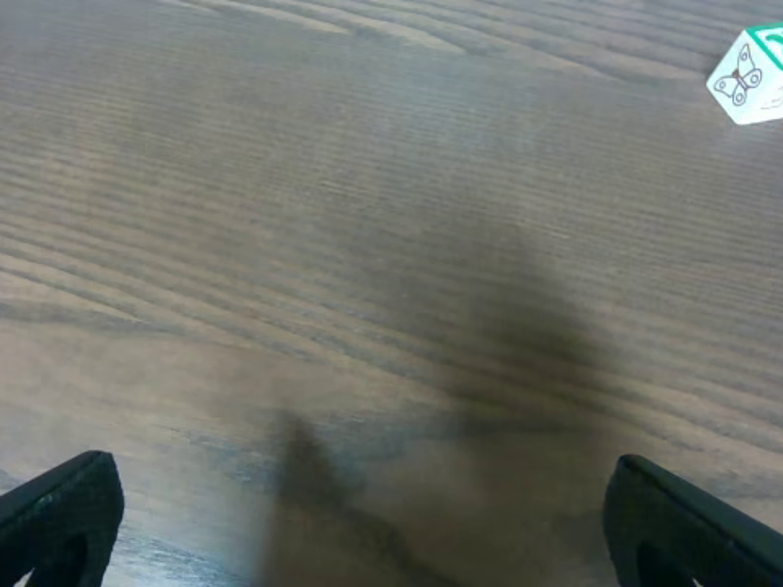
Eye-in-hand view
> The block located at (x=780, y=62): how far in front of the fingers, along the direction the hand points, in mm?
172 mm
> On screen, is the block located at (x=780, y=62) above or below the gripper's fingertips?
above
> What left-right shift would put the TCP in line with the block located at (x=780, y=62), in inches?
7.0 in right
